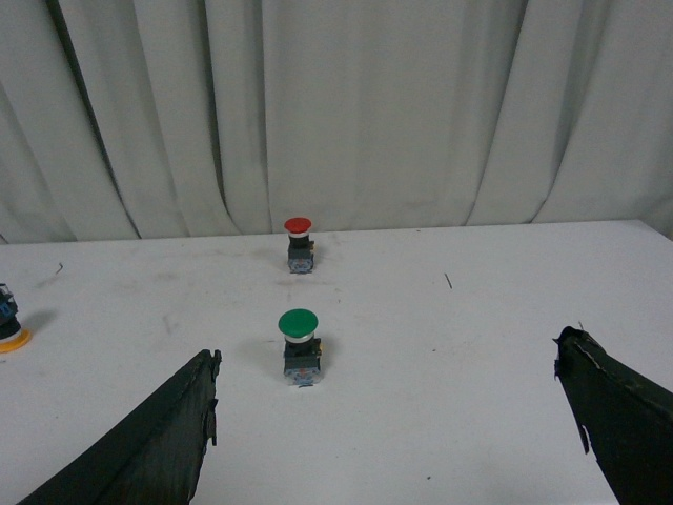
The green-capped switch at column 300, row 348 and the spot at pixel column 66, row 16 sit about five hundred three millimetres from each other.
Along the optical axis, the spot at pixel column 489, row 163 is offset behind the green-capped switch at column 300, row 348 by two hundred forty-eight millimetres.
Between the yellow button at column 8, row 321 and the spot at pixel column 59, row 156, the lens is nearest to the yellow button at column 8, row 321.
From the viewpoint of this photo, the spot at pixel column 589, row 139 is six hundred fifty-three millimetres away.
